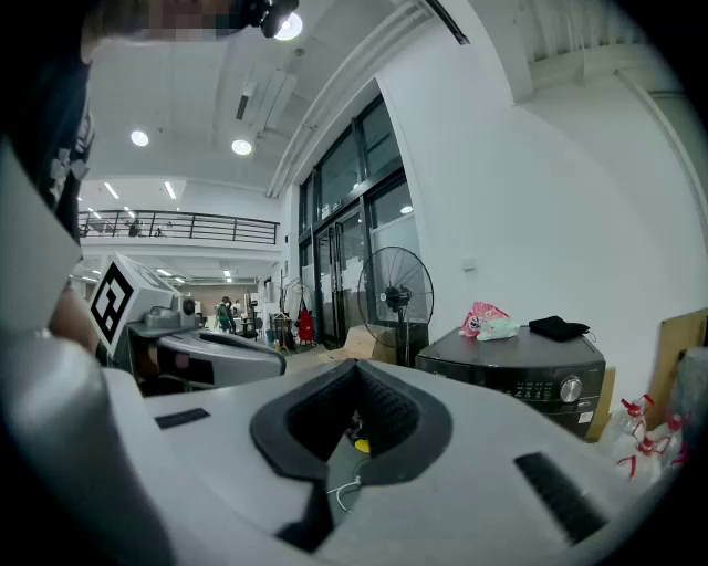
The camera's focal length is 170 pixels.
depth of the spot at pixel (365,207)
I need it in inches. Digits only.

94.6

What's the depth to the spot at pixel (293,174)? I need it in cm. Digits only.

414.6

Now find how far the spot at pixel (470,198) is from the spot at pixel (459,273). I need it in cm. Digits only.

59.2

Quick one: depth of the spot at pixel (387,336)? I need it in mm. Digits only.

1650

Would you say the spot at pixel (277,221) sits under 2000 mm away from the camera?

Nope

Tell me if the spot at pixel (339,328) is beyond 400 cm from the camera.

Nope

